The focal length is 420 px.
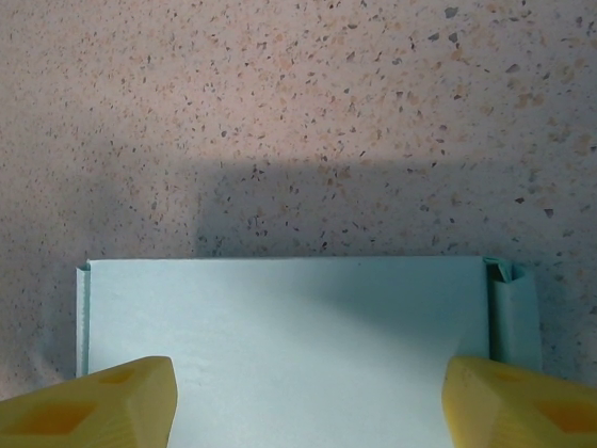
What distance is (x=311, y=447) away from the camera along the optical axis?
0.373 feet

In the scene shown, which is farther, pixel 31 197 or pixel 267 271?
pixel 31 197

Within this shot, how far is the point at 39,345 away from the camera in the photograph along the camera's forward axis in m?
0.309

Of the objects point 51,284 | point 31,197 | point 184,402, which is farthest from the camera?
point 31,197

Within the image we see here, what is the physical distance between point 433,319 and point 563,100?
75mm

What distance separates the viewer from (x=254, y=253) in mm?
186

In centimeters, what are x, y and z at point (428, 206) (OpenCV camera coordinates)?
(4.4, -0.6, 14.0)

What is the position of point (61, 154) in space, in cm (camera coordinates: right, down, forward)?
(-16.9, -5.0, 29.7)

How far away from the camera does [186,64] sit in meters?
0.218

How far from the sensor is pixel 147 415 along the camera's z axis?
0.079 metres

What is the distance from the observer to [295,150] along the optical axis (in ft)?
0.570

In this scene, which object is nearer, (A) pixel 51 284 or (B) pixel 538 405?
(B) pixel 538 405

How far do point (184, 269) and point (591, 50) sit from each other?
0.461 ft

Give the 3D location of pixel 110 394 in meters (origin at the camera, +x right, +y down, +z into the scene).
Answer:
(-0.033, 0.030, 0.073)

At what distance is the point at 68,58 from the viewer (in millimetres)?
295

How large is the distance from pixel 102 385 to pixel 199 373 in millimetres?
64

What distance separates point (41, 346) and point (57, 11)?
248mm

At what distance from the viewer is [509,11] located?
126 mm

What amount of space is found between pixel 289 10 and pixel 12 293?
318 mm

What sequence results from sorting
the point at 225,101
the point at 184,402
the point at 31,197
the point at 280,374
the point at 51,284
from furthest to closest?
1. the point at 31,197
2. the point at 51,284
3. the point at 225,101
4. the point at 184,402
5. the point at 280,374

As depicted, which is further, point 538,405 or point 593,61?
point 593,61

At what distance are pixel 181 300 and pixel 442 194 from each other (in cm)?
9.6

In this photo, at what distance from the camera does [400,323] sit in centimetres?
10.5
